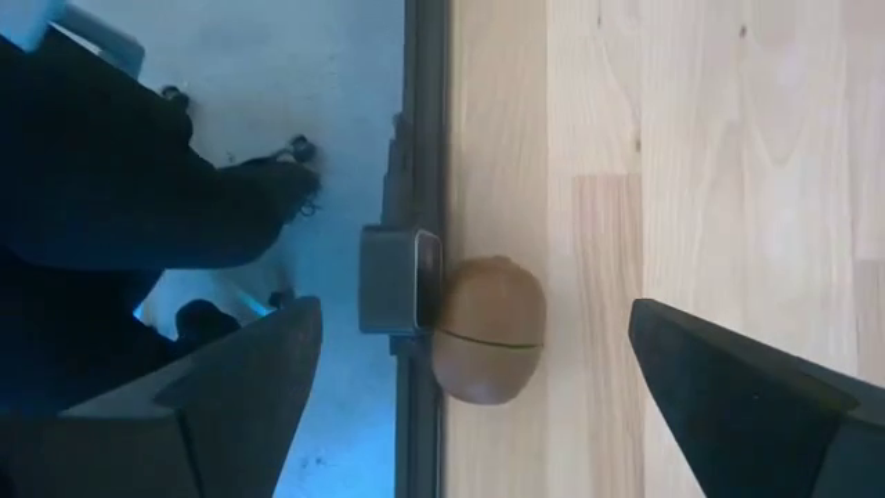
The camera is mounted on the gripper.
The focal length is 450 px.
Along the tool axis, the brown kiwi-like fruit at (492,313) sits beyond the tool tip by 7 cm.
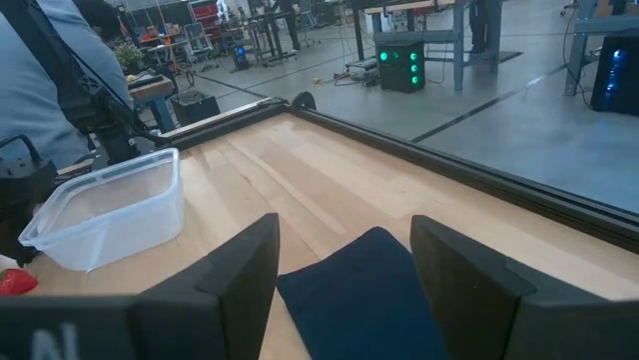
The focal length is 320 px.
Along the tool axis, the dark blue cloth at (355,301) sits beyond the tool tip by 10 cm.
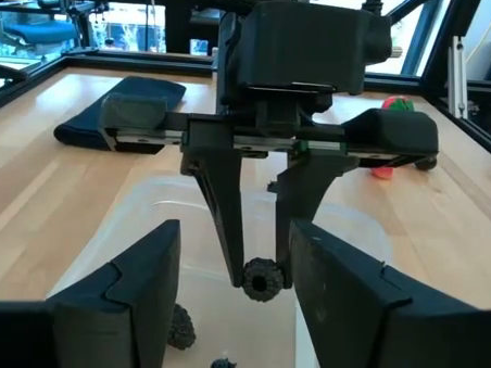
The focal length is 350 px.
Along the tool axis, the dark blue cloth at (77,132) sits beyond the tool tip by 33 cm.
